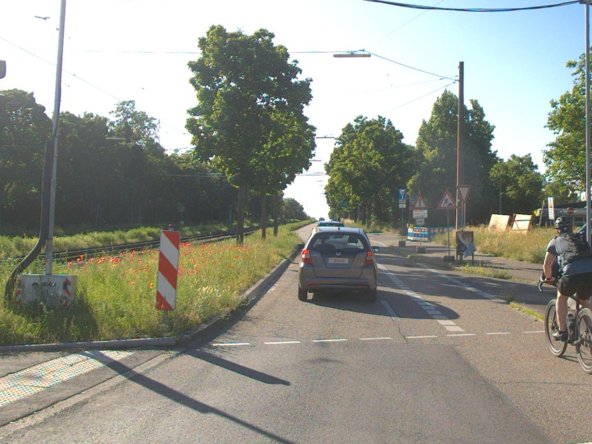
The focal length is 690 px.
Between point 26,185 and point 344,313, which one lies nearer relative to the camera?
point 344,313

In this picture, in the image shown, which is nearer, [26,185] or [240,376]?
[240,376]

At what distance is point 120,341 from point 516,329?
6.17m

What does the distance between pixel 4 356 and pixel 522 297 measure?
11.4m

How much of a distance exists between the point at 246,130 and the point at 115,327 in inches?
826

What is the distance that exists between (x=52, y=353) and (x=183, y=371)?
5.92 ft

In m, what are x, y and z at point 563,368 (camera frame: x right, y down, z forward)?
(3.11, 1.63, 7.82)

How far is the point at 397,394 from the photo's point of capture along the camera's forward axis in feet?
21.2

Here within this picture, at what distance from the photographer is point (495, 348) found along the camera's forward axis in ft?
30.1

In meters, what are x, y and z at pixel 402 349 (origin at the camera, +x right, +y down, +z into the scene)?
(1.39, 1.59, 8.89)

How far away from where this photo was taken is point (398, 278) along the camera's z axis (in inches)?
813

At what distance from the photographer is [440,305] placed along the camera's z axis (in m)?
14.2

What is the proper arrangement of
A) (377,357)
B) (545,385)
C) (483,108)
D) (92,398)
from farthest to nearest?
1. (483,108)
2. (377,357)
3. (545,385)
4. (92,398)

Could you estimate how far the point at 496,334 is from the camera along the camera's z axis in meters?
10.5

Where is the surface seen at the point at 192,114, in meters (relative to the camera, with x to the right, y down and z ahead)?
(-4.14, -4.10, 27.81)

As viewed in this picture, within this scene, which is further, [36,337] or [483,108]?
[483,108]

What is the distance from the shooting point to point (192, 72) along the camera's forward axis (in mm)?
28402

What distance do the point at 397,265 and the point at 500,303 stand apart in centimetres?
1231

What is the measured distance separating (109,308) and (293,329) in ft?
8.93

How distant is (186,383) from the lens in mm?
6977

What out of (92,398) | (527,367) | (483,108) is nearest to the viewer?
(92,398)

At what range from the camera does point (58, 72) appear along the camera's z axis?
10045 mm

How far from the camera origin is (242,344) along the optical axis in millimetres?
9157
